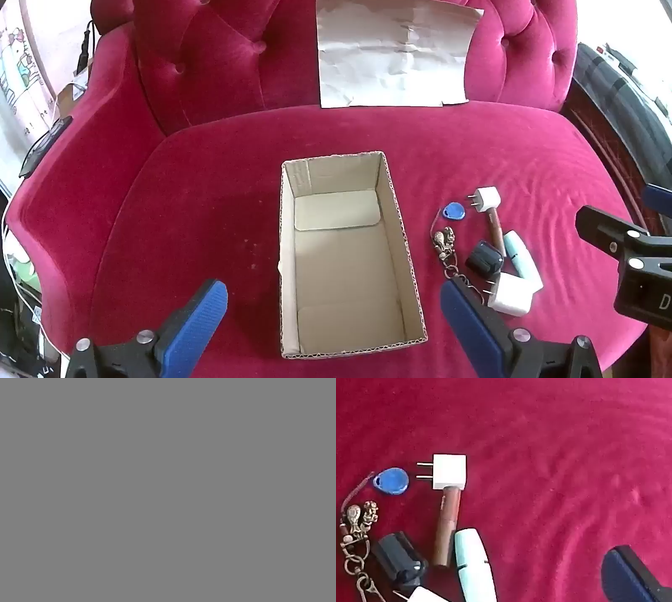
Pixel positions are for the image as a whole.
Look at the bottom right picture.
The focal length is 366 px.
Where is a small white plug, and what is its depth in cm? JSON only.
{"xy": [448, 471], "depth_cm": 32.5}
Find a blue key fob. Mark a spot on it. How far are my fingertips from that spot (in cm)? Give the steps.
Where the fingertips would meet: at (458, 544), depth ~ 12.9 cm
Blue key fob: at (392, 480), depth ~ 33.7 cm
Forward = object depth - fingertip depth = 33.7 - 12.9 = 20.8 cm
Right of the fingertips ~ -6.0 cm
Down from the fingertips ~ -0.2 cm
Straight-line distance = sqrt(forward**2 + right**2 + down**2) = sqrt(20.8**2 + (-6.0)**2 + (-0.2)**2) = 21.6 cm
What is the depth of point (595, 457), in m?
0.381
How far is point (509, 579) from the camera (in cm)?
30.4
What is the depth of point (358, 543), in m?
0.305
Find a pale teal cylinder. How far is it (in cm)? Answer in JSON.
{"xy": [476, 578], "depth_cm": 28.2}
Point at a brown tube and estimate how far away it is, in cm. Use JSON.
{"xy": [448, 525], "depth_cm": 31.0}
